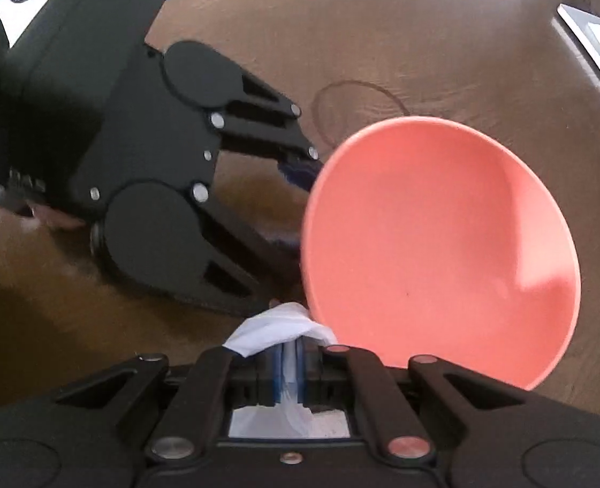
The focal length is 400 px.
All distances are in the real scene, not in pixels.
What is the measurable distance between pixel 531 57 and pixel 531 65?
0.016m

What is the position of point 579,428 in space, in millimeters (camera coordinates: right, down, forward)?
(52, 33, 54)

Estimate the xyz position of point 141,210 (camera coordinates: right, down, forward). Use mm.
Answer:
(-53, -12, 127)

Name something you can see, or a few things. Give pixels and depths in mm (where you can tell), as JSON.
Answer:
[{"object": "bowl", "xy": [440, 247]}, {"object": "tissue", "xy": [280, 327], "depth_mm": 119}]

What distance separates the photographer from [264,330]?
0.117 m

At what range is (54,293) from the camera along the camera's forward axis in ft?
0.606

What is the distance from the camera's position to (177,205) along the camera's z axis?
0.452 ft

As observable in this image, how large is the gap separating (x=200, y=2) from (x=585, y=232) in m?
0.366

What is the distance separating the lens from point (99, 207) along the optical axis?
4.59 inches

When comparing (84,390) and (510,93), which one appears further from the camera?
(510,93)

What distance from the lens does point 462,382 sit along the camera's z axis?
0.270ft

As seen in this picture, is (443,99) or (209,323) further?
(443,99)

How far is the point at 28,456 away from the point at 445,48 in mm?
379

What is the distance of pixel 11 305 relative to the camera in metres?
0.177

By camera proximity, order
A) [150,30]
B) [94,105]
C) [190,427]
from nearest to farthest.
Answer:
[190,427], [94,105], [150,30]

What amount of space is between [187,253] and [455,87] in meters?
0.260

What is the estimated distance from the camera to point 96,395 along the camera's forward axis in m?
0.075

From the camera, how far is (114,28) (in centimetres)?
9.1
